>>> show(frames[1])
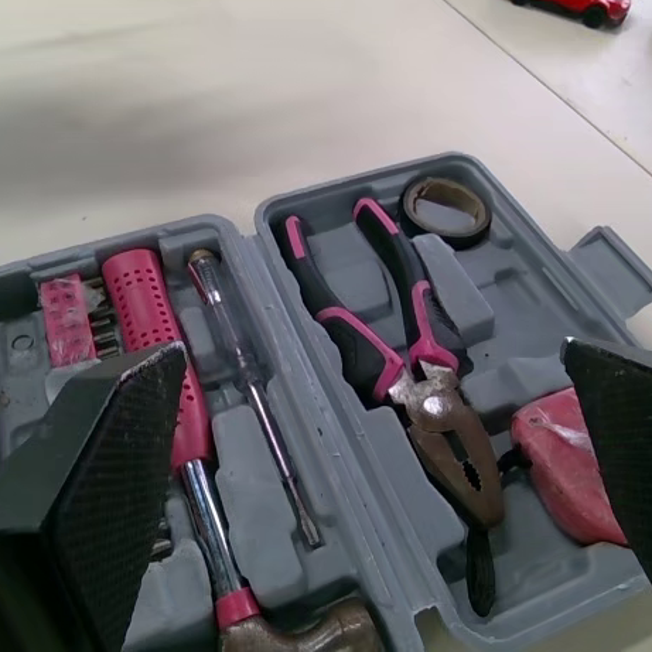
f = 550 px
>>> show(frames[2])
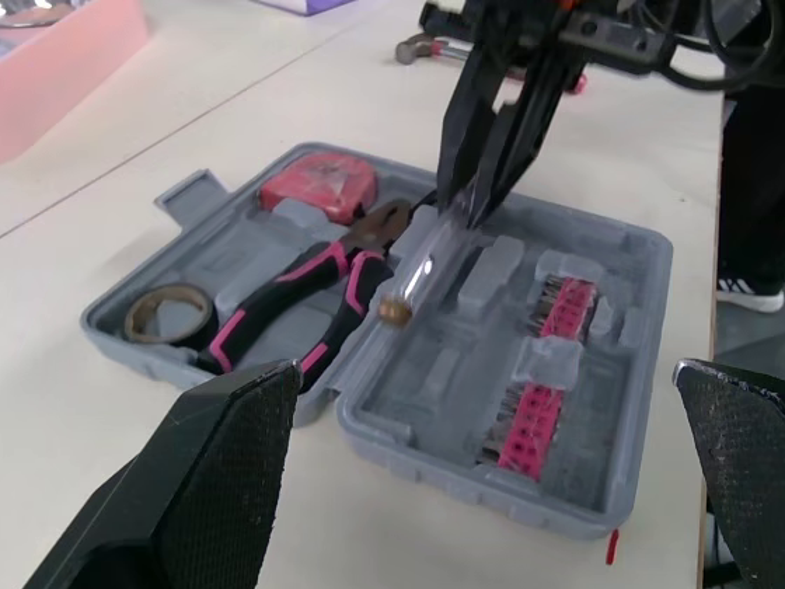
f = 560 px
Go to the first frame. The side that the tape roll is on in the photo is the right.
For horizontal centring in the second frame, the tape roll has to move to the right.
